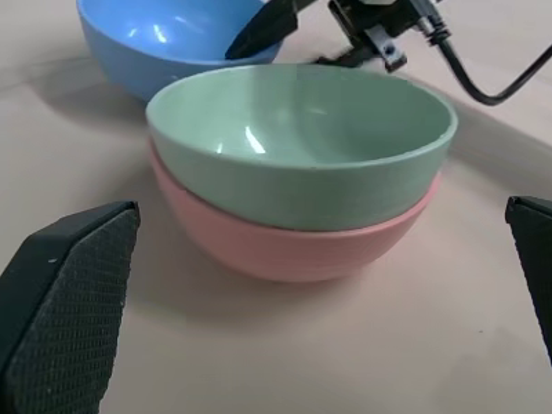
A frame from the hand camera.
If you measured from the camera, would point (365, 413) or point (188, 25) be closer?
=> point (365, 413)
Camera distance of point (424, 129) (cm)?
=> approximately 25.6 cm
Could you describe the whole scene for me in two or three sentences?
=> A green bowl sits nested inside a pink bowl on a pale, smooth surface, with a blue bowl behind them to the left. At the top, another dark gripper-like device with a black cable reaches in near the blue bowl. Dark, textured gripper fingers show at the left and right edges of the view.
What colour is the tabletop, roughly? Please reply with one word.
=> Beige
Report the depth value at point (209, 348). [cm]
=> approximately 22.4 cm
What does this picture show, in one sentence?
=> It shows a close view from a gripper of two stacked bowls on a light surface, with another bowl and a dark mechanical device behind them.
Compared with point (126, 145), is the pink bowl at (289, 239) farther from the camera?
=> no
